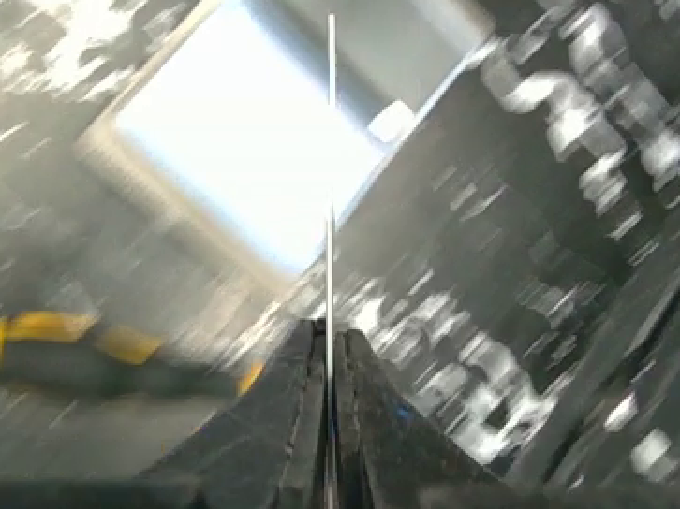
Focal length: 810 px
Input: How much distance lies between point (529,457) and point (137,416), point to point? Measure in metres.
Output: 0.187 m
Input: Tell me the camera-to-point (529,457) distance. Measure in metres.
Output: 0.389 m
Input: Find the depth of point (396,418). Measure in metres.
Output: 0.096 m
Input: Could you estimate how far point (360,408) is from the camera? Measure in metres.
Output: 0.098 m
